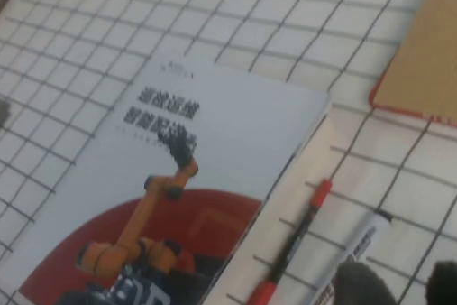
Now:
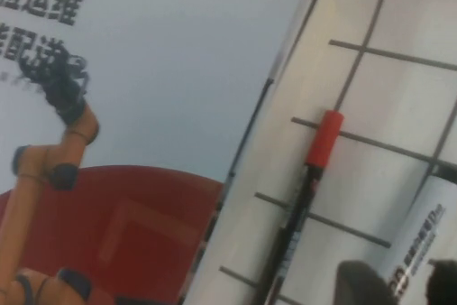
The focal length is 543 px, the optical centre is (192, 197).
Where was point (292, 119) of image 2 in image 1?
[305, 182]
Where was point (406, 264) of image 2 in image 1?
[354, 254]
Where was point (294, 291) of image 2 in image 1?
[293, 270]
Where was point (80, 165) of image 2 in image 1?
[184, 187]
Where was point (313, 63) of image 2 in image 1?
[320, 155]
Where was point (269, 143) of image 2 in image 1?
[290, 190]
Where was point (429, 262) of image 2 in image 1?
[368, 257]
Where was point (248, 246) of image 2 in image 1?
[270, 246]
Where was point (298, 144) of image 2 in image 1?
[307, 195]
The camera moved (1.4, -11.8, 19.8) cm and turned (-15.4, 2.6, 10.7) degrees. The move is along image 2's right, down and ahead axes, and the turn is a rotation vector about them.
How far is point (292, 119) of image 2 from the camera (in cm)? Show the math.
Match in image 1: (305, 182)
Lens distortion: small
Without the rotation = (305, 182) rotated by (15.4, -2.6, -10.7) degrees = (266, 13)
Parallax in y = 13 - 119 = -106 px
Pixels from centre = 13 - 197 = -184 px
Depth = (focal length * move down - pixels from centre * move ahead) / parallax = (543 * (-11.8) - (-184) * 19.8) / (-106) = (-6407.4 - (-3643.2)) / (-106) = -2764.2 / (-106) = 26.1 cm
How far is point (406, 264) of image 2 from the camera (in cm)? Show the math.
Match in image 1: (354, 254)
Lens distortion: small
Without the rotation = (354, 254) rotated by (15.4, -2.6, -10.7) degrees = (324, 79)
Parallax in y = 79 - 264 = -185 px
Pixels from centre = 79 - 197 = -118 px
Depth = (focal length * move down - pixels from centre * move ahead) / parallax = (543 * (-11.8) - (-118) * 19.8) / (-185) = (-6407.4 - (-2336.4)) / (-185) = -4071 / (-185) = 22.0 cm
